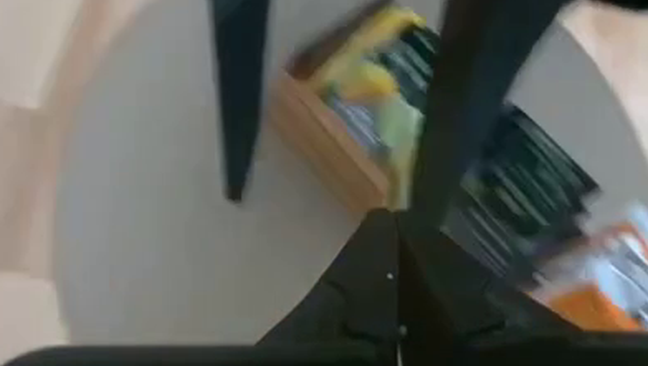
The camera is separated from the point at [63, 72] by 27.9 cm.
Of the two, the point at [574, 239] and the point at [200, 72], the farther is the point at [200, 72].
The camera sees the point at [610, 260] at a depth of 24.9 cm.
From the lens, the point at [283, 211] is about 29.2 cm away.
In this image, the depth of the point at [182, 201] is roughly 27.9 cm.
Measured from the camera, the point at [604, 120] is 37.2 cm away.
